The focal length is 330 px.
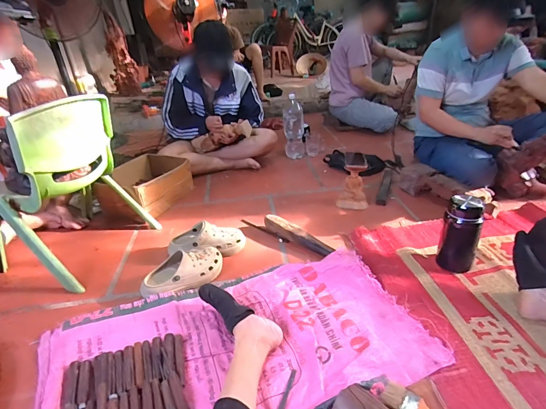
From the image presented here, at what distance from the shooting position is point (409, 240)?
1081 millimetres

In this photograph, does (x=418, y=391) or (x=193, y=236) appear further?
(x=193, y=236)

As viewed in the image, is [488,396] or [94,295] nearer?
[488,396]

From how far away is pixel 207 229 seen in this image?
3.412 feet

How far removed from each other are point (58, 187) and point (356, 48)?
1.714 meters

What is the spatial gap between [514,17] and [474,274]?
37.24 inches

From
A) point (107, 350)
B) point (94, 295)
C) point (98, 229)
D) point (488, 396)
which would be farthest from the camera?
point (98, 229)

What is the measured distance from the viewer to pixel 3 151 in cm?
94.3

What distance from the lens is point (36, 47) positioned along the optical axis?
1829 millimetres

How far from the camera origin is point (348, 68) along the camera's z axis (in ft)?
6.612

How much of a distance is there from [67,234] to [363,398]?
3.755 ft

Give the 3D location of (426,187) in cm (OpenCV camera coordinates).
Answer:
(60.1, -6.7, 127.7)

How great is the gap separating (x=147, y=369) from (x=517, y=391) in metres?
0.742

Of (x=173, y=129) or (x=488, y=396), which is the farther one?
(x=173, y=129)

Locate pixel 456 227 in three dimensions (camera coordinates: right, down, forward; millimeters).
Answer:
(496, 64, 881)

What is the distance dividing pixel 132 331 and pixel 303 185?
2.976 feet

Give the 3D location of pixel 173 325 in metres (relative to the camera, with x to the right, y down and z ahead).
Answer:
(-0.242, 0.296, 0.820)

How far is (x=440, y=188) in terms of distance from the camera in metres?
1.238

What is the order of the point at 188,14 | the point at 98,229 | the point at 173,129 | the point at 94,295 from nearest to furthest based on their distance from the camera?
1. the point at 94,295
2. the point at 98,229
3. the point at 173,129
4. the point at 188,14

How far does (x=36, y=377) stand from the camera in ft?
2.432

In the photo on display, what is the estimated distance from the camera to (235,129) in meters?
1.583

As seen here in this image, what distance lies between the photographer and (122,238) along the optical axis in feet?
3.944

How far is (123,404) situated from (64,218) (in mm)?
861
